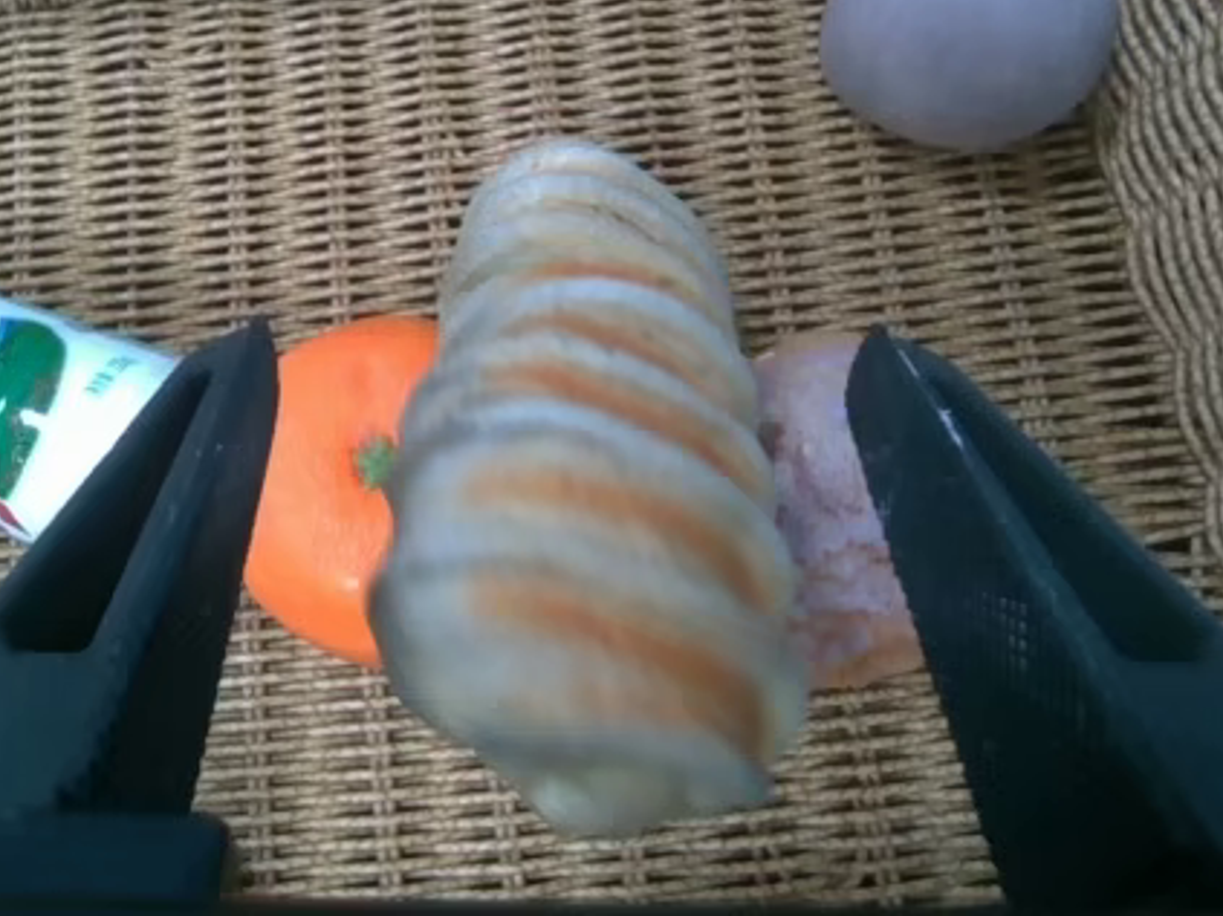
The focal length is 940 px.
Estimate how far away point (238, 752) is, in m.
0.227
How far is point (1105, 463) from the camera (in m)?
0.236
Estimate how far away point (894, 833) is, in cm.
21.7
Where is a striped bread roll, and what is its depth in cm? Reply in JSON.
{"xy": [591, 596], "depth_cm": 13.3}
